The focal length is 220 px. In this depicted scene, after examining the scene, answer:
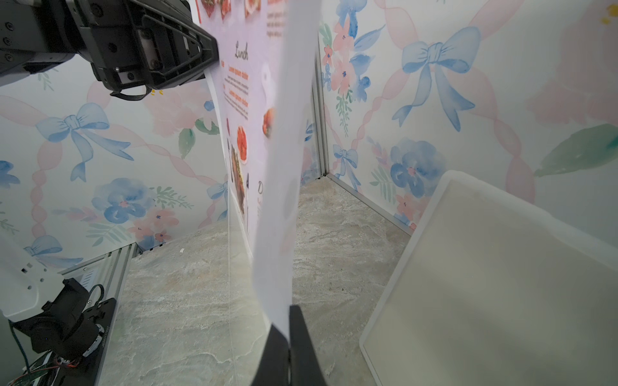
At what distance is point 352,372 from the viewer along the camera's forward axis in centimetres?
34.8

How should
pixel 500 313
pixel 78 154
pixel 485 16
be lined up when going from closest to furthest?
pixel 500 313
pixel 485 16
pixel 78 154

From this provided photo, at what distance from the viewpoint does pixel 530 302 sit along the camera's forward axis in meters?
0.178

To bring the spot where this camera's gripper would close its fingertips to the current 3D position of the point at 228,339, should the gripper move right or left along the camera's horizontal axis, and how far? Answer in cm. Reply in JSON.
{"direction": "left", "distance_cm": 13.1}

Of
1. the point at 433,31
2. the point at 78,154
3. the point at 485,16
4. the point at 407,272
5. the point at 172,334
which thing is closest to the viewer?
the point at 407,272

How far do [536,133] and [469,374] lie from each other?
1.072 feet

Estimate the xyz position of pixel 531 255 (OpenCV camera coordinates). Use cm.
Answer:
(19.5, 4.8, 17.8)

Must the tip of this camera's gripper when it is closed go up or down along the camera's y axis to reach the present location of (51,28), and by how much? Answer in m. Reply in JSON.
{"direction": "up", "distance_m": 0.205}

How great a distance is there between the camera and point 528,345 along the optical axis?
6.99 inches

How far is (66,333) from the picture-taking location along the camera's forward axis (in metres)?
0.395

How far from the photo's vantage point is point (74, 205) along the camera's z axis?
0.605 metres

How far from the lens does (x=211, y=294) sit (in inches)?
19.89

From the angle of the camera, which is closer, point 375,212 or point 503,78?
point 503,78

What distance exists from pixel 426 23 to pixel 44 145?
886 mm

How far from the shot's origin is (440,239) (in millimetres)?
249

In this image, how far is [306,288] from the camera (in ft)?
1.575

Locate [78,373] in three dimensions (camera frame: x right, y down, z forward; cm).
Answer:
(-40.7, 31.7, 40.3)

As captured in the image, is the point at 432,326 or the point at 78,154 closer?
the point at 432,326

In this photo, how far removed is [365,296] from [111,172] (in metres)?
0.729

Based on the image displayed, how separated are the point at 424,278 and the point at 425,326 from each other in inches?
2.14

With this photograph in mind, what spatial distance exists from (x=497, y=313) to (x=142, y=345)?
581 millimetres

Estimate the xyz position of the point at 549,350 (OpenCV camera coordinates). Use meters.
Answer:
(0.196, 0.113, 0.167)

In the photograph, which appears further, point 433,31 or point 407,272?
point 433,31

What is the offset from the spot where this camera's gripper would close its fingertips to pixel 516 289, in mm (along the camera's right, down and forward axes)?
(192, 28, 92)

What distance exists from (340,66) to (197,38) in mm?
561

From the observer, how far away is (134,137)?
0.597 m

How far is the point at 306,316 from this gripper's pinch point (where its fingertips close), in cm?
38.1
